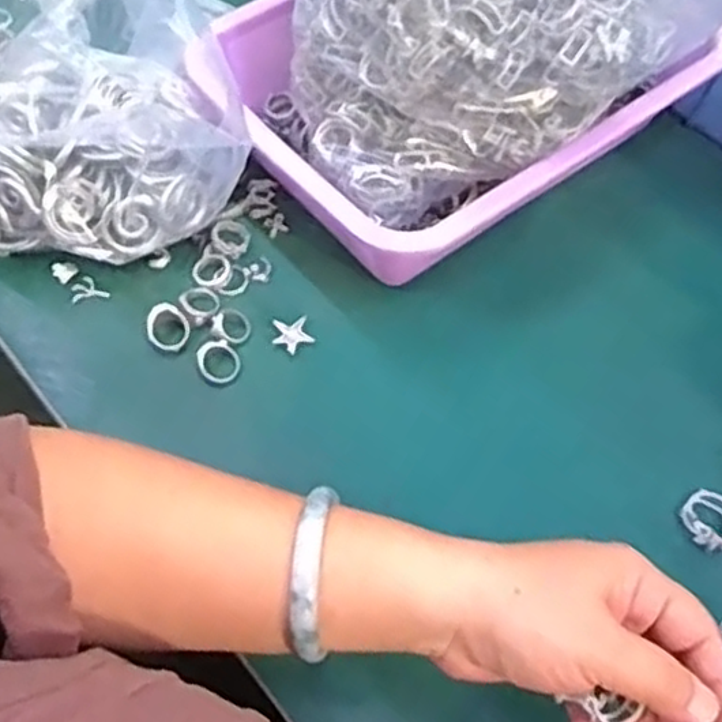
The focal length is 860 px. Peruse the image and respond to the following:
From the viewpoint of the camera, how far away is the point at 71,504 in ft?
1.037

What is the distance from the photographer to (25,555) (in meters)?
0.276

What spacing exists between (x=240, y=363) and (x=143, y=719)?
0.852ft

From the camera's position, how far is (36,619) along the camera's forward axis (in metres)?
0.279

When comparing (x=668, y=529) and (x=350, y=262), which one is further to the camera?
(x=350, y=262)

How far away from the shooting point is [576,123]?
486 mm

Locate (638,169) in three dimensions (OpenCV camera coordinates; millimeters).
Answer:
(190, -133, 608)

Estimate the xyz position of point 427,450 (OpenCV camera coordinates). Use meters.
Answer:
(0.036, 0.050, 0.494)

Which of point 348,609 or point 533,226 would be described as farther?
point 533,226

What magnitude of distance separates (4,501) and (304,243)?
0.298m

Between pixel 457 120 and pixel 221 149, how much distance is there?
0.142 meters

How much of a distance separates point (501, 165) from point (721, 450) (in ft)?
0.649

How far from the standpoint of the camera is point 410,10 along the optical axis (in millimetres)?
408

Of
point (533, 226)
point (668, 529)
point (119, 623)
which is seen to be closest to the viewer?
point (119, 623)

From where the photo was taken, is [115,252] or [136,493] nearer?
[136,493]

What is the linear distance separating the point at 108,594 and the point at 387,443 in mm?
211

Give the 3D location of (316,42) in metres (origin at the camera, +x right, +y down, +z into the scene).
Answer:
(-0.025, -0.177, 0.473)

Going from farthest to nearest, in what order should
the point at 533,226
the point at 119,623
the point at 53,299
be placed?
the point at 533,226
the point at 53,299
the point at 119,623

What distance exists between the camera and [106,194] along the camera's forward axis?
1.660ft

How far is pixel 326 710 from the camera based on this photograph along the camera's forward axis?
404mm

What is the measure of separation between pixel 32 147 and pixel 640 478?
1.311ft

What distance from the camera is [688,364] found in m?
0.531

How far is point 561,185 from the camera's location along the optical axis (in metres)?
0.591
